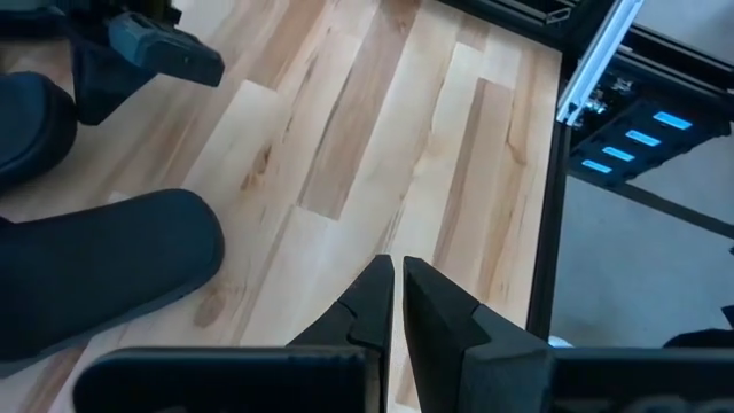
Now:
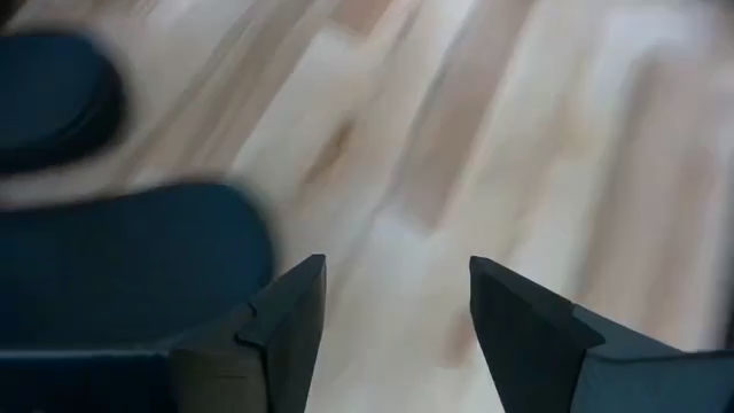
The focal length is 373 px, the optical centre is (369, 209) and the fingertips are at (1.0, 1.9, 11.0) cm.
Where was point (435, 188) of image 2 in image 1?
[334, 188]
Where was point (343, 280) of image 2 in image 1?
[272, 259]
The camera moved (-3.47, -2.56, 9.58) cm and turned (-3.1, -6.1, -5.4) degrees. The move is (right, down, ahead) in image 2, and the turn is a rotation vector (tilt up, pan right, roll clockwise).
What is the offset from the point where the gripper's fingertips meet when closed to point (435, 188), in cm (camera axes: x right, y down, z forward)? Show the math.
Match in image 1: (334, 188)
Lens distortion: small
Without the rotation = (334, 188) rotated by (3.1, 6.1, 5.4) degrees = (377, 166)
Shift in x = 377 - 435 = -58 px
Pixels from centre = 377 - 369 = 8 px
Depth = (focal length * move right - pixels from centre * move ahead) / shift = (373 * (-3.47) - 8 * 9.58) / (-58) = (-1294.31 - 76.64) / (-58) = -1370.95 / (-58) = 23.6 cm
Right of the camera = (x - centre x) * depth / focal length = (435 - 369) * 23.6 / 373 = 4.2 cm
Down from the camera = (y - centre y) * depth / focal length = (188 - 209) * 23.6 / 373 = -1.3 cm
From the fingertips = (right, down, depth) - fingertips = (4.2, -1.3, 23.6) - (1.0, 1.9, 11.0) = (3.2, -3.2, 12.6) cm
Would the fingertips close on that exact spot? no
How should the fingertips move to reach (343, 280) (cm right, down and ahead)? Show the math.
Match in image 1: (272, 259)
Lens distortion: small
Without the rotation = (272, 259) rotated by (3.1, 6.1, 5.4) degrees = (311, 230)
Shift in y = 230 - 280 = -50 px
Pixels from centre = 230 - 209 = 21 px
Depth = (focal length * move down - pixels from centre * move ahead) / shift = (373 * (-2.56) - 21 * 9.58) / (-50) = (-954.88 - 201.18) / (-50) = -1156.06 / (-50) = 23.1 cm
Right of the camera = (x - centre x) * depth / focal length = (343 - 369) * 23.1 / 373 = -1.6 cm
Down from the camera = (y - centre y) * depth / focal length = (280 - 209) * 23.1 / 373 = 4.4 cm
From the fingertips = (right, down, depth) - fingertips = (-1.6, 4.4, 23.1) - (1.0, 1.9, 11.0) = (-2.6, 2.5, 12.1) cm
Would the fingertips close on that exact spot? no
